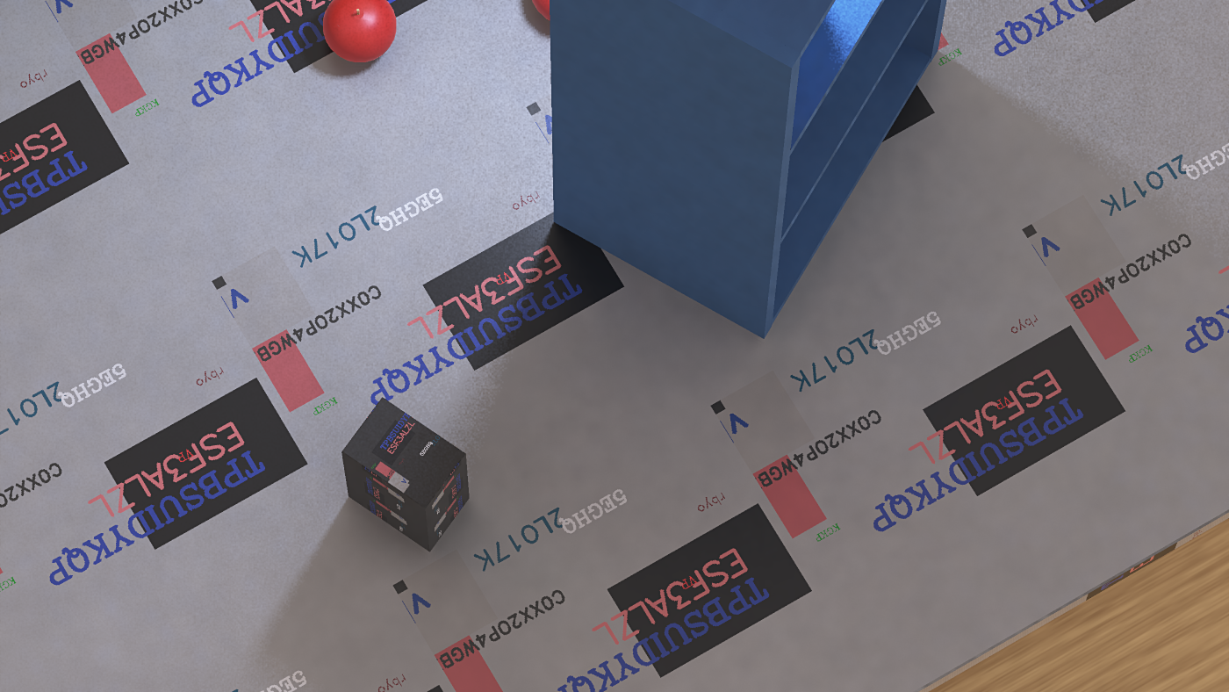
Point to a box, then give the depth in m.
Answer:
(406, 474), 4.922 m

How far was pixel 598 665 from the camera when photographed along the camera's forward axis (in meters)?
5.03

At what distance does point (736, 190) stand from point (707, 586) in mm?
447

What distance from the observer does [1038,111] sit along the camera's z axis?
5.18m

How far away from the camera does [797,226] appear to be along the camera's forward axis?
5133 millimetres

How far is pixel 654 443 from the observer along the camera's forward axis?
16.690 ft

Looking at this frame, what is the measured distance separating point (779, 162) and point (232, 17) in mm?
763

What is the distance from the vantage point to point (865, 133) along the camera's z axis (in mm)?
5159

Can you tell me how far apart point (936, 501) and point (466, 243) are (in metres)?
0.49

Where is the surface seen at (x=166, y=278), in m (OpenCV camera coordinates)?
(-0.409, -0.061, 5.130)

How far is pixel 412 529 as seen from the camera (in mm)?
5022

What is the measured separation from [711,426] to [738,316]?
103 mm

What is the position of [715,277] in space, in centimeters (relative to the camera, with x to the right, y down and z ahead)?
(9.1, -6.1, 502.8)

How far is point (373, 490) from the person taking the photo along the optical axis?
4.98m

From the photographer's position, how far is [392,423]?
16.194 feet
